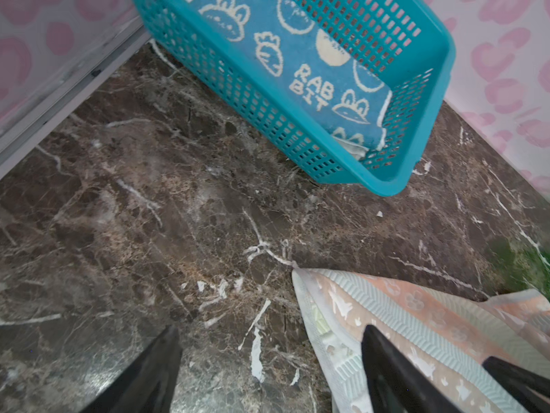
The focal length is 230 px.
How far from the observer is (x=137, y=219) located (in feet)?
0.749

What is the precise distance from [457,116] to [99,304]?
2.060 feet

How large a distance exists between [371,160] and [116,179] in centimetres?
27.3

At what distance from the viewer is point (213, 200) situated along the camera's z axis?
0.851 ft

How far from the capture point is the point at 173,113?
0.858 feet

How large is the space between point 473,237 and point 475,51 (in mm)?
301

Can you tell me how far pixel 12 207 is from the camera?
195mm

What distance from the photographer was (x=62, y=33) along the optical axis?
24.6 cm

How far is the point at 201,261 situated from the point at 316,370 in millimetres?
177

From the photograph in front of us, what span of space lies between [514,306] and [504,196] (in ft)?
0.633

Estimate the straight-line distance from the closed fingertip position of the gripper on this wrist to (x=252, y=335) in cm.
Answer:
17.4

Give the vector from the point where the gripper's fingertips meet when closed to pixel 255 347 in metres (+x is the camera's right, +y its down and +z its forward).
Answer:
(-0.018, 0.090, 0.153)

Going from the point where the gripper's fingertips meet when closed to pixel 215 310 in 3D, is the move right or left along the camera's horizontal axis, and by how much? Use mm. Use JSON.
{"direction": "left", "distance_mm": 59}

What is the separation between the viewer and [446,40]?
0.301 metres

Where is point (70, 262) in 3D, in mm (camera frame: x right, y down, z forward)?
(-184, 47, 202)

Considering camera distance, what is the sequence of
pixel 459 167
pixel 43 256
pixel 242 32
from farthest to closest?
pixel 459 167
pixel 242 32
pixel 43 256

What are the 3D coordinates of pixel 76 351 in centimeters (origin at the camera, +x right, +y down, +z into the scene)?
(-17.0, 11.6, 19.3)

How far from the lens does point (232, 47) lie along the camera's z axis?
181mm

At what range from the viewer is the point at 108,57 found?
0.853 feet

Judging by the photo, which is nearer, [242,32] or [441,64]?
[242,32]

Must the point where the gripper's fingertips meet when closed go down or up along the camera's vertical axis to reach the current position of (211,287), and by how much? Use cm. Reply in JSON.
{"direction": "down", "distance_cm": 2.9}

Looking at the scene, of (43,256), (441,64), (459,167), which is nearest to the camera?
(43,256)

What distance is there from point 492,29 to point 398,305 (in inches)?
17.15

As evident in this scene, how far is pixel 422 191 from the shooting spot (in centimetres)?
38.5

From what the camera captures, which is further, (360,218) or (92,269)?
(360,218)

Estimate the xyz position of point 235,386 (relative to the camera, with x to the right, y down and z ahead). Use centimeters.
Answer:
(-4.0, 17.0, 23.2)

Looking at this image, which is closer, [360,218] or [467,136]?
[360,218]
